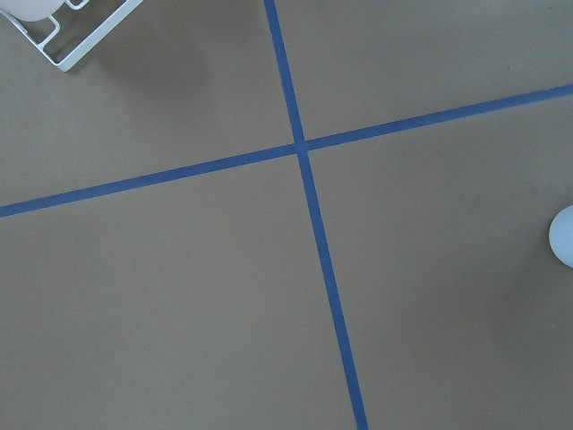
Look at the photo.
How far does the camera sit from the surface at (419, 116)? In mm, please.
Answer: About 387 millimeters from the camera.
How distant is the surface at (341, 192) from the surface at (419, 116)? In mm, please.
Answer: Straight line: 101 millimeters.
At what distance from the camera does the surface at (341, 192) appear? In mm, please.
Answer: It's 384 millimeters away.
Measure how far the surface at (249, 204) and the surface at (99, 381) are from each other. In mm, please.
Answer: They're about 211 millimeters apart.
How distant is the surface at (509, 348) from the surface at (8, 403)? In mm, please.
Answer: The distance is about 459 millimeters.
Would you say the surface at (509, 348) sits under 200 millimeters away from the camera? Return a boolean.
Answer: False
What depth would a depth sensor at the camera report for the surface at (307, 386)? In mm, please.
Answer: About 374 millimeters from the camera.
